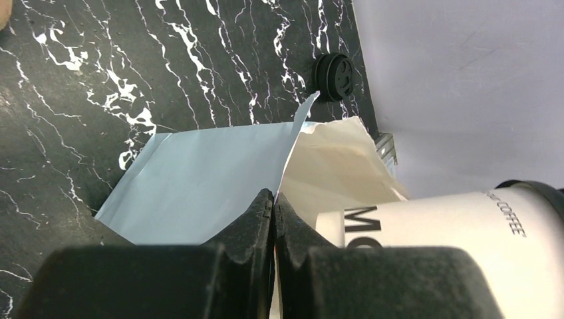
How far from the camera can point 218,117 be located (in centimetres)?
39.7

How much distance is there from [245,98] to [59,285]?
0.41 meters

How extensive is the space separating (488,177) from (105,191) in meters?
0.73

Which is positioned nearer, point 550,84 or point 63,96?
point 63,96

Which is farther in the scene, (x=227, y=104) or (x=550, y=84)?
(x=550, y=84)

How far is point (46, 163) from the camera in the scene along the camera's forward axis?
0.27 metres

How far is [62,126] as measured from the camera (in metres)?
0.28

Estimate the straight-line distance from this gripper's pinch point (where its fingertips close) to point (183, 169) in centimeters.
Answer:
11.5

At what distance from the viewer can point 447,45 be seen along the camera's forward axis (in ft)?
1.81

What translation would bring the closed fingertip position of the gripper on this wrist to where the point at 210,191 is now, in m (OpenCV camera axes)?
(-0.043, 0.003, 0.049)

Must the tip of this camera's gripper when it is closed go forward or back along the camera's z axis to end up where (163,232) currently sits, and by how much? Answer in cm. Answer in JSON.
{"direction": "forward", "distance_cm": 6.2}

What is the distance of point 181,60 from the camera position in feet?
1.17

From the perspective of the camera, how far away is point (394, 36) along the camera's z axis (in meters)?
0.61

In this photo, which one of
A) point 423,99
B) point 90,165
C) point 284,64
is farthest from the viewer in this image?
point 423,99

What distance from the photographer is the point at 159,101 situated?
13.44 inches

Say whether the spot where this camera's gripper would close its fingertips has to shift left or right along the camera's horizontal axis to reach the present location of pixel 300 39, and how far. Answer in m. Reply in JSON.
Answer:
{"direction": "right", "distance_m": 0.043}

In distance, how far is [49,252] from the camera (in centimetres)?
27.8

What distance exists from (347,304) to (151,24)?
0.38 meters

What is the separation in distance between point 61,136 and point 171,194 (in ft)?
0.48

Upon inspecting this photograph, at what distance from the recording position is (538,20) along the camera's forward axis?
459 mm

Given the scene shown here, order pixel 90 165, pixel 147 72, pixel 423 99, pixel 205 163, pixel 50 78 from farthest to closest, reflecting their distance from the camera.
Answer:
1. pixel 423 99
2. pixel 147 72
3. pixel 90 165
4. pixel 50 78
5. pixel 205 163

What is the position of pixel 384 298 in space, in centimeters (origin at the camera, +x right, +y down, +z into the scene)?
(1.1, 1.4, 3.0)

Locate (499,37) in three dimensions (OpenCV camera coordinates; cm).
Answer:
(39.0, -21.9, 49.7)

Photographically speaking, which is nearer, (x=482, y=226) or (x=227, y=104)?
(x=482, y=226)

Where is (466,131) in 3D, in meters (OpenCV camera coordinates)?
(0.406, -0.065, 0.609)

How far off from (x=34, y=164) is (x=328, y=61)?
0.44 m

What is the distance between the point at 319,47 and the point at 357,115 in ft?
0.59
